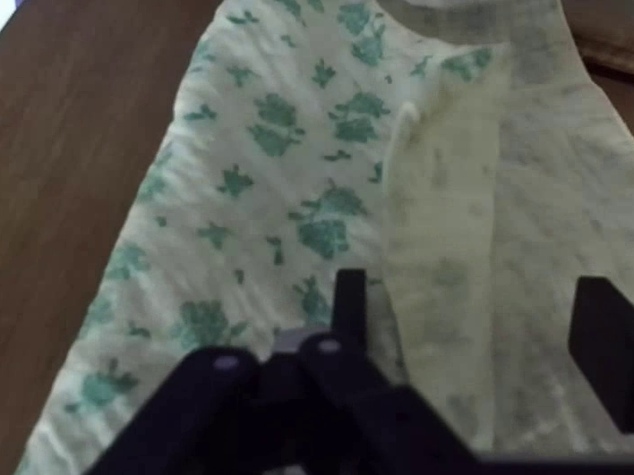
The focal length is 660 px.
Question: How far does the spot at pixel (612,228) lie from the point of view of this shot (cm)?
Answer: The depth is 20.2 centimetres.

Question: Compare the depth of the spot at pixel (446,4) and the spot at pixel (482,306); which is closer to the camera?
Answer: The spot at pixel (482,306) sits closer.

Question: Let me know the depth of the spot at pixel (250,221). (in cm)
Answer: 16.4 centimetres, roughly.

